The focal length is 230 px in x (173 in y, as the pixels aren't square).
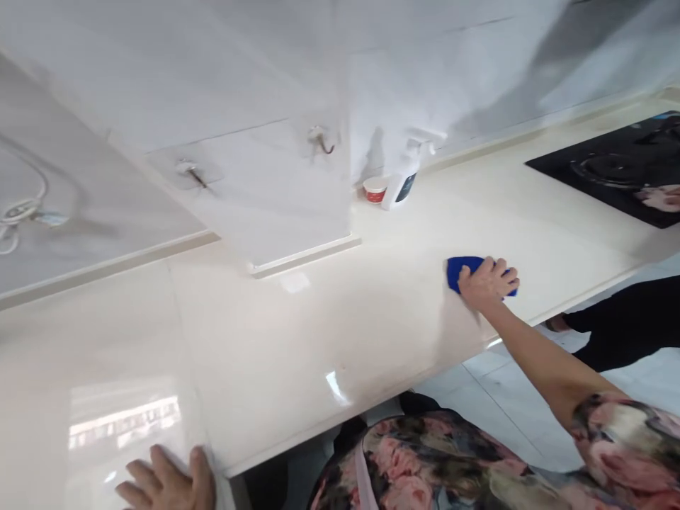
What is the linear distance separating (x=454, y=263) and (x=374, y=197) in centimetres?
31.6

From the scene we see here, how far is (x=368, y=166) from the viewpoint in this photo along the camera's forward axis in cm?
62.5

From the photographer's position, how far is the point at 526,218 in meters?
0.66

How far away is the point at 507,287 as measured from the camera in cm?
50.0

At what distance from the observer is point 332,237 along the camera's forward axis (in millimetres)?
559

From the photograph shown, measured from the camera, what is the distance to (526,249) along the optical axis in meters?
0.60

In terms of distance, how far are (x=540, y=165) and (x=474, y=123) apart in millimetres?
323

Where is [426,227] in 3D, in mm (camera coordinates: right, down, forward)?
(233, -98, 642)

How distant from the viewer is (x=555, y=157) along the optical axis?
78.4cm

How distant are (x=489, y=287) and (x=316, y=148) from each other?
1.498ft

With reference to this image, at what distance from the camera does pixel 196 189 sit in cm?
27.8

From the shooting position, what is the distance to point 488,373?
112.3 cm

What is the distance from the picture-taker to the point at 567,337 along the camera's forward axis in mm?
1204

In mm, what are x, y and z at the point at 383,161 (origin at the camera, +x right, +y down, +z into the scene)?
(116, -331, 626)

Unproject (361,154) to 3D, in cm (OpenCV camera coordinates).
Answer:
(5.2, -32.9, 57.6)
